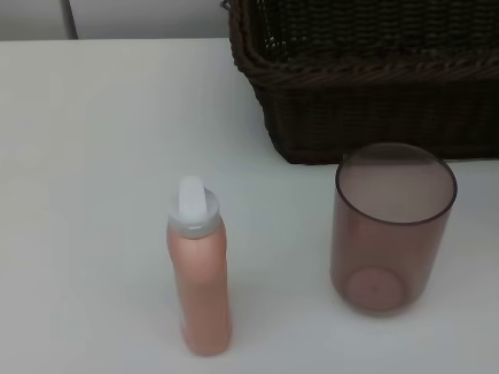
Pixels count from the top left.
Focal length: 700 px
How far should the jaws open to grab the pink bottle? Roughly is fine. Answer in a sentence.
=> The span of the pink bottle from edge to edge is 3cm.
